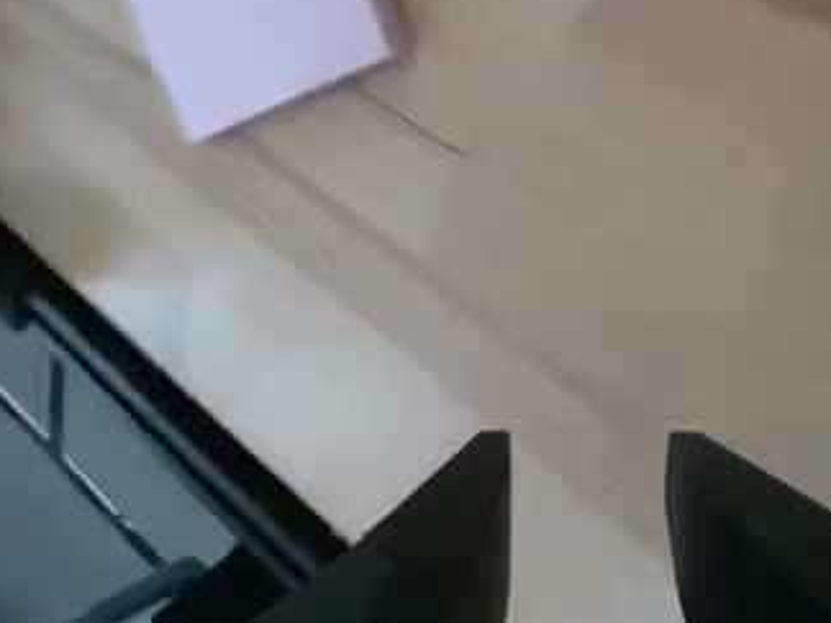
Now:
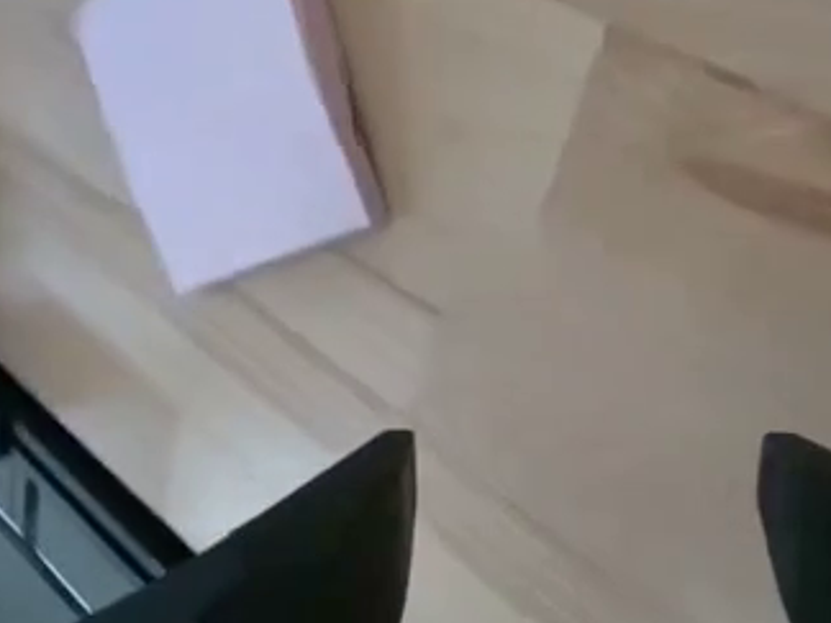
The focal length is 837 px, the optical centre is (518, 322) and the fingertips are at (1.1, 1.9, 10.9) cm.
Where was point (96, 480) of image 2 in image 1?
[117, 353]
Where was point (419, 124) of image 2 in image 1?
out of view
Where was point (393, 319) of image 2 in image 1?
[414, 161]
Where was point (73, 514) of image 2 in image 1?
[97, 388]
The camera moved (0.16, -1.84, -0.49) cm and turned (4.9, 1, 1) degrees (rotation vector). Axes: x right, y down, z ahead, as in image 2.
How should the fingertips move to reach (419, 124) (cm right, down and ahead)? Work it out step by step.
Match in image 1: out of view, so can't triangulate
Depth by eye: about 17.1 cm
Right of the camera = (x - centre x) * depth / focal length = (419 - 518) * 17.1 / 837 = -2.0 cm
Down from the camera = (y - centre y) * depth / focal length = (124 - 322) * 17.1 / 837 = -4.0 cm
Offset = (right, down, depth) - fingertips = (-2.0, -4.0, 17.1) - (1.1, 1.9, 10.9) = (-3.1, -5.9, 6.2) cm
Between the fingers? no
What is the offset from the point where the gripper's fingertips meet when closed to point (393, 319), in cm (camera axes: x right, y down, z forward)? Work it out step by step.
Match in image 1: (414, 161)
Lens distortion: small
With the camera's turn undone = (414, 161) rotated by (-4.9, -1, -1) degrees = (398, 236)
Shift in y = 236 - 319 = -83 px
Pixels from centre = 236 - 322 = -86 px
Depth = (focal length * move down - pixels from centre * move ahead) / shift = (837 * (-1.84) - (-86) * (-0.49)) / (-83) = (-1540.08 - 42.14) / (-83) = -1582.22 / (-83) = 19.1 cm
Right of the camera = (x - centre x) * depth / focal length = (393 - 518) * 19.1 / 837 = -2.9 cm
Down from the camera = (y - centre y) * depth / focal length = (319 - 322) * 19.1 / 837 = -0.1 cm
Offset = (right, down, depth) - fingertips = (-2.9, -0.1, 19.1) - (1.1, 1.9, 10.9) = (-4.0, -2.0, 8.2) cm
Between the fingers? no
